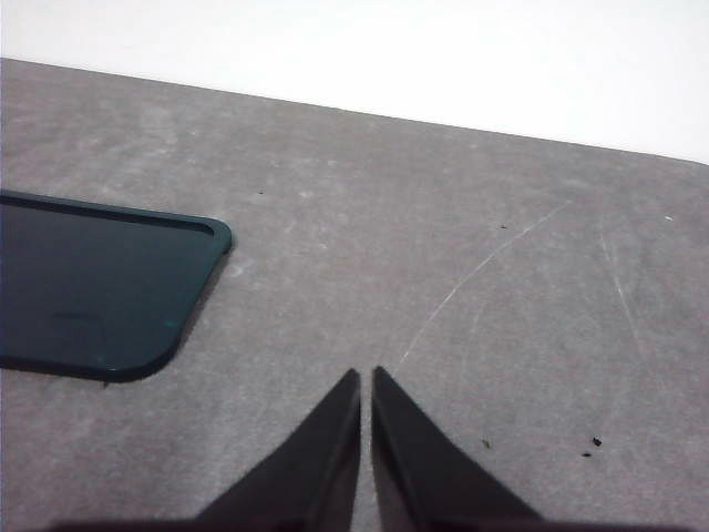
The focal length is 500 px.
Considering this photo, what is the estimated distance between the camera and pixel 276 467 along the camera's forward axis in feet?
0.26

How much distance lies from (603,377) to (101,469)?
0.28m

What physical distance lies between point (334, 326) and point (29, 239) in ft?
0.71

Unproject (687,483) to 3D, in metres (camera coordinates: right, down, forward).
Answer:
(0.163, 0.111, 0.252)

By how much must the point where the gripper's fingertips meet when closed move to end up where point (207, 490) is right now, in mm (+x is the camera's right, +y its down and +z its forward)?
(-68, 67, 92)

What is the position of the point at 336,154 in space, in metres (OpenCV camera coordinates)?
(-0.030, -0.122, 0.552)

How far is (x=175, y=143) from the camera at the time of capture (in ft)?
1.69

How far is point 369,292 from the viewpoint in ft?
1.14

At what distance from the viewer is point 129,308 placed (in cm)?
29.6

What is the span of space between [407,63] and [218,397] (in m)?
0.52

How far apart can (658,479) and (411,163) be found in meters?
0.39

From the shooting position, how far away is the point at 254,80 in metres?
0.66

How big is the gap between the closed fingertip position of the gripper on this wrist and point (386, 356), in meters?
0.18

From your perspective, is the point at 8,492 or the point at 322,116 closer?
the point at 8,492

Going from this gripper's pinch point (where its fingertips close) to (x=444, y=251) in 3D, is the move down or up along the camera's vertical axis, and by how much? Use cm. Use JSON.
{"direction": "up", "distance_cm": 4.1}

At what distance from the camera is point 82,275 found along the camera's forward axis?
12.43 inches

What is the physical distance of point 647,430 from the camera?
0.28 metres

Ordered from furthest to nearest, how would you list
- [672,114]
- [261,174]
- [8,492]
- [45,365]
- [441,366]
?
[672,114], [261,174], [441,366], [45,365], [8,492]

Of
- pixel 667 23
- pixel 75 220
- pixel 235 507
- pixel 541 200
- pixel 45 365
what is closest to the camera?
pixel 235 507

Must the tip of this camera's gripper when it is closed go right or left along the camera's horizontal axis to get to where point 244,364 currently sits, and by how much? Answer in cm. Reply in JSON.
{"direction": "left", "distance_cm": 6.7}

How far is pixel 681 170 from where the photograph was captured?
0.67m

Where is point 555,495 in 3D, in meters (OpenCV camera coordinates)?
(0.090, 0.109, 0.236)

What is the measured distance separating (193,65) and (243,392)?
1.749 ft

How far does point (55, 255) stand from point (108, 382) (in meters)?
0.12

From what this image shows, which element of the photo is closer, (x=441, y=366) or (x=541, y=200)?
(x=441, y=366)

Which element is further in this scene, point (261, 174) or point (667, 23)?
point (667, 23)

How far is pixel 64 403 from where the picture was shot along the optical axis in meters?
0.24
